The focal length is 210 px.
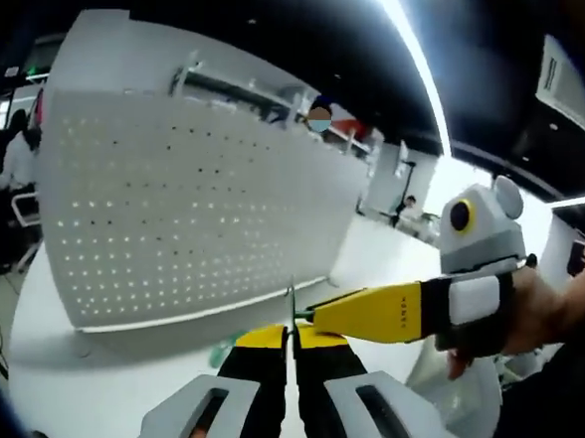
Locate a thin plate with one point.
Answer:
[290,302]

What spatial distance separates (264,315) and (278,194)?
0.865ft

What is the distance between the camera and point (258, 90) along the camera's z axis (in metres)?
2.173

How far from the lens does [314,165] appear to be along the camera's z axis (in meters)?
0.429

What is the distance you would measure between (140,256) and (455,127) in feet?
16.298

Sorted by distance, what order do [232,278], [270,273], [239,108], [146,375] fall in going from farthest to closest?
[239,108] → [270,273] → [232,278] → [146,375]

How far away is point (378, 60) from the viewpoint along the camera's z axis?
2.194 m

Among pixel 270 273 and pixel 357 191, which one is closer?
pixel 270 273

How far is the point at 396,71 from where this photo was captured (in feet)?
7.558

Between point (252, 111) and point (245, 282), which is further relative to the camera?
point (252, 111)

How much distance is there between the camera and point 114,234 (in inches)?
8.28

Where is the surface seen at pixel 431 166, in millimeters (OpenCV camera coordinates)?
(3527, -1362, 4425)

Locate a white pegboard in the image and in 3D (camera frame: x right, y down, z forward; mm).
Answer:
(184, 220), at (-158, 2, 283)

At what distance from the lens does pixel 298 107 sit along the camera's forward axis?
261.9cm

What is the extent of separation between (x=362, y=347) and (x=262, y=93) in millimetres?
2636

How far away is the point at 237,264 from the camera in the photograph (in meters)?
0.386

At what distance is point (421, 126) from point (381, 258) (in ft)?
14.343

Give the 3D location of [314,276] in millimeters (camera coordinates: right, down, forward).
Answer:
(68, 173, 618)

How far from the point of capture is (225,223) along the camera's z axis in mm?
336
